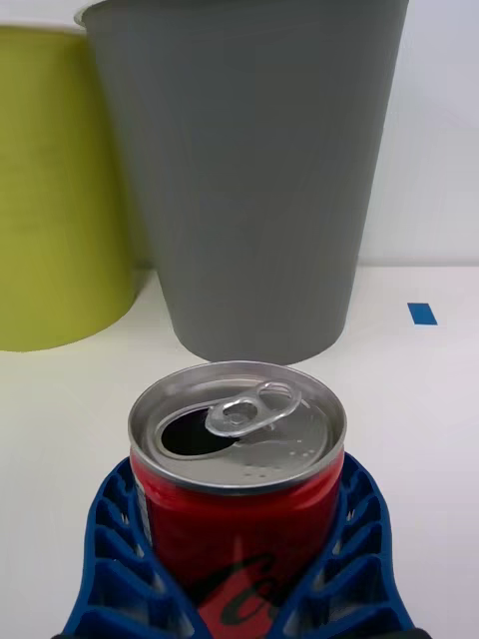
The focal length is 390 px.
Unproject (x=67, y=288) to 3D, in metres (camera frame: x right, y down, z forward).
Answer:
(-0.142, -0.029, 0.329)

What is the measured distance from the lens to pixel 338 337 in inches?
12.93

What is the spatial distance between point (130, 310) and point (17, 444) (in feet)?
0.579

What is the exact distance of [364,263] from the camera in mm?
454

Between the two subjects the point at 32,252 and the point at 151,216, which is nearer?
the point at 151,216

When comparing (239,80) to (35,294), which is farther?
(35,294)

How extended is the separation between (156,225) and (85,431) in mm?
145

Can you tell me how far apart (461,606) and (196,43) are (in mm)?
269

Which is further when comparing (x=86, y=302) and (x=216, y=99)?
(x=86, y=302)

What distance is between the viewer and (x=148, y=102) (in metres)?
0.208

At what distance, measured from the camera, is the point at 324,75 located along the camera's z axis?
0.193m

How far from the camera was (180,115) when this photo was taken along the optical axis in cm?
20.3

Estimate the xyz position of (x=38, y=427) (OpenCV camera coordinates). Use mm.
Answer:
(-134, 71, 264)

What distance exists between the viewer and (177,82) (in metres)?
0.193

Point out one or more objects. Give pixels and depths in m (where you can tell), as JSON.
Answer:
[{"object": "can", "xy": [239, 469]}, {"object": "gray bin", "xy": [250, 171], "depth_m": 0.216}, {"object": "light green bin", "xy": [55, 191], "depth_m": 0.288}]

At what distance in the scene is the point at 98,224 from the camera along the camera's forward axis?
0.330 meters

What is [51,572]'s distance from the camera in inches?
7.13

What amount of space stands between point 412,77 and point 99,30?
28.3 cm
